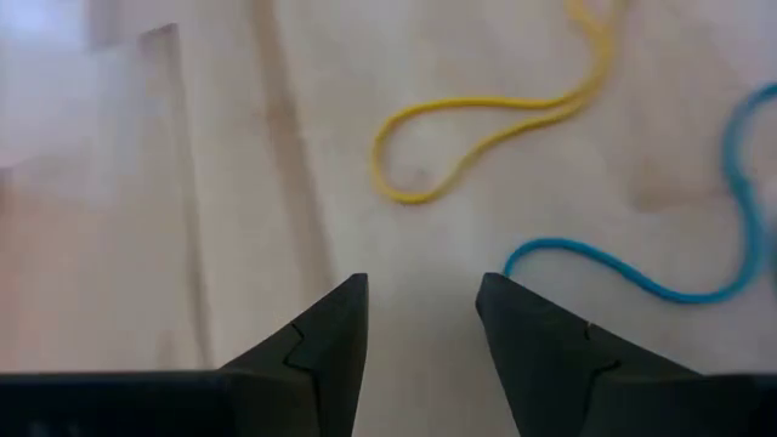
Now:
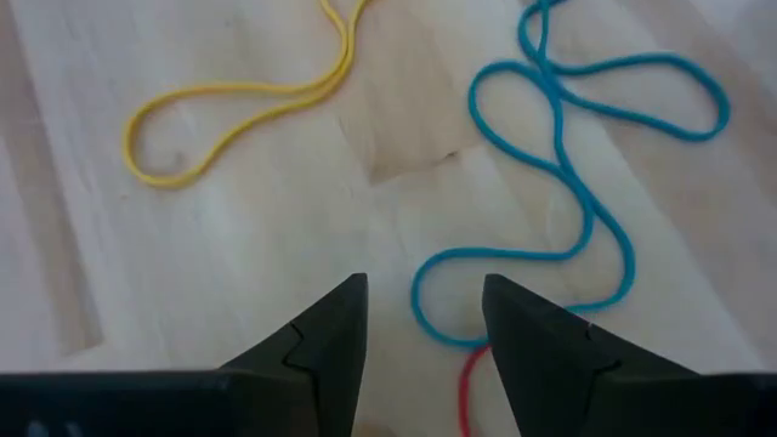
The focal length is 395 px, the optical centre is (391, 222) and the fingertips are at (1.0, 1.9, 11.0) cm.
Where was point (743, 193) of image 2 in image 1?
out of view
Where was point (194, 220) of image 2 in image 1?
[438, 233]
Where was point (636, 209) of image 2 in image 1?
out of view
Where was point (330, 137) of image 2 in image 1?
[584, 154]
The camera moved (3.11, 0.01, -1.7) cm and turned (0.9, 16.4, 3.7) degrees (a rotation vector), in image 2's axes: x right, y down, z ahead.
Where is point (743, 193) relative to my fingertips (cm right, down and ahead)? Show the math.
In image 1: out of view, so can't triangulate
Depth ≈ 14.2 cm
Right of the camera ≈ 12.8 cm
Down from the camera ≈ -1.0 cm
From the fingertips = (right, down, depth) - fingertips = (12.8, -1.0, 14.2) - (1.0, 1.9, 11.0) = (11.8, -2.9, 3.2) cm
If I closed now, would that point be between the fingertips? no
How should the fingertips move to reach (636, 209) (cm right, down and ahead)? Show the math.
In image 1: out of view, so can't triangulate
Depth ≈ 13.6 cm
Right of the camera = (x - centre x) × depth / focal length = (636 - 391) × 13.6 / 395 = 8.4 cm
Down from the camera = (y - centre y) × depth / focal length = (209 - 222) × 13.6 / 395 = -0.4 cm
From the fingertips = (right, down, depth) - fingertips = (8.4, -0.4, 13.6) - (1.0, 1.9, 11.0) = (7.4, -2.3, 2.6) cm
If I closed now, would that point be between the fingertips? no
